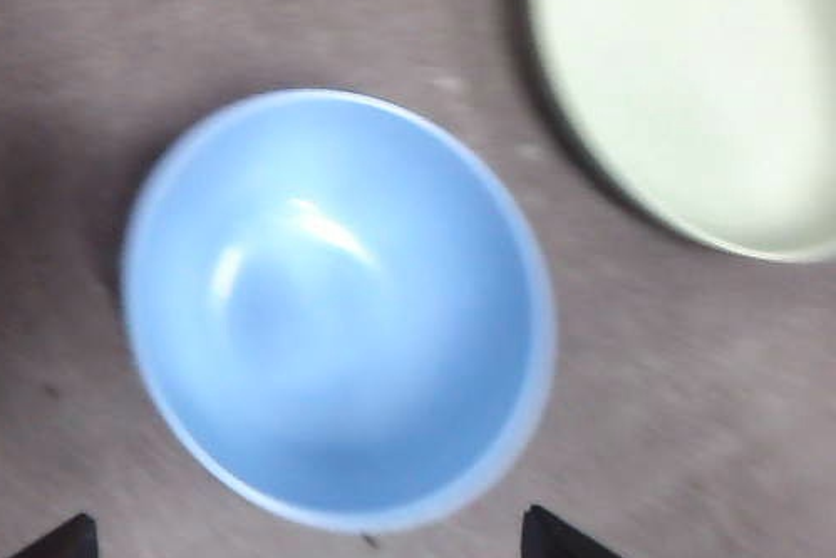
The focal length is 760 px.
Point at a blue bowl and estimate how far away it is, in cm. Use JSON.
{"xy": [335, 305], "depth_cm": 28.5}
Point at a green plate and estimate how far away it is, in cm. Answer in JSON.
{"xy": [704, 82], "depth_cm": 35.4}
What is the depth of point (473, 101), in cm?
32.6
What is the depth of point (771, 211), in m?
0.35
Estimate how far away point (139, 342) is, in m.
0.22
